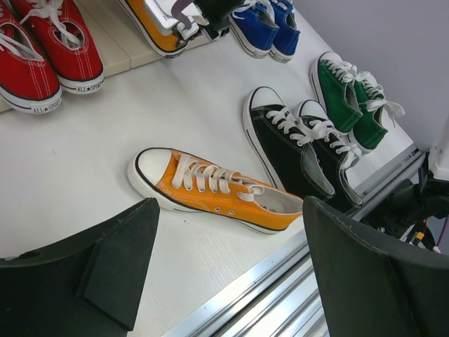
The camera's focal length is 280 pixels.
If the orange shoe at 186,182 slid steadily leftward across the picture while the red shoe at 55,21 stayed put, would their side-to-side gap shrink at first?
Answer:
yes
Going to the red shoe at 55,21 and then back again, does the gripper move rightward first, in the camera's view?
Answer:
no
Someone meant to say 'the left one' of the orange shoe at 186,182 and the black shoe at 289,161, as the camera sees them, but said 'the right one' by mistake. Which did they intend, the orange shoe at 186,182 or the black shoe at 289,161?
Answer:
the orange shoe
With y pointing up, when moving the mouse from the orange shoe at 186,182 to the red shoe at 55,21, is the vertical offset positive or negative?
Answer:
positive
